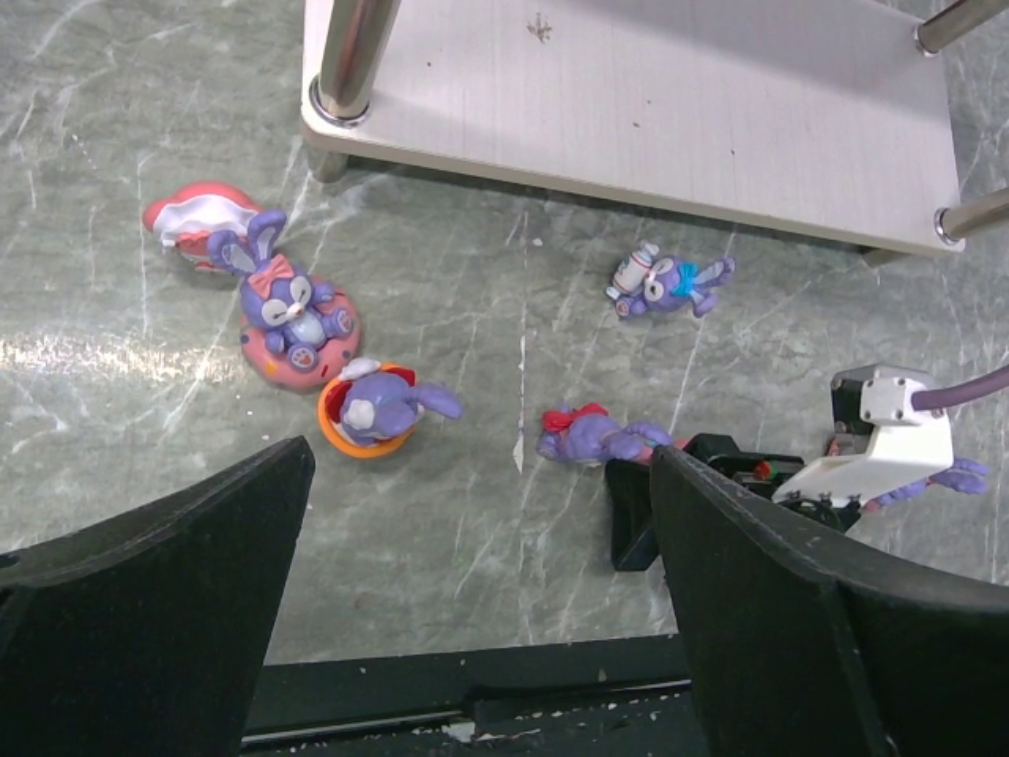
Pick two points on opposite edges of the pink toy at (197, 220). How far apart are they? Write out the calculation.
Actual span: about 3.8 cm
Edge pixels: (180, 253), (218, 183)
Apparent span = sqrt((218 - 180)^2 + (253 - 183)^2) = 80 px
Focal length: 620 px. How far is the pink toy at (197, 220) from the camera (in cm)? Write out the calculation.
Distance from the camera = focal length * actual span / apparent span = 620 * 3.8 / 80 = 29.4 cm
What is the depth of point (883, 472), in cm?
27.7
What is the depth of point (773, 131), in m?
0.417
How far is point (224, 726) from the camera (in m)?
0.107
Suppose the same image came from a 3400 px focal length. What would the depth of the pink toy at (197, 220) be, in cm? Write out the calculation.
Distance from the camera = focal length * actual span / apparent span = 3400 * 3.8 / 80 = 161.5 cm
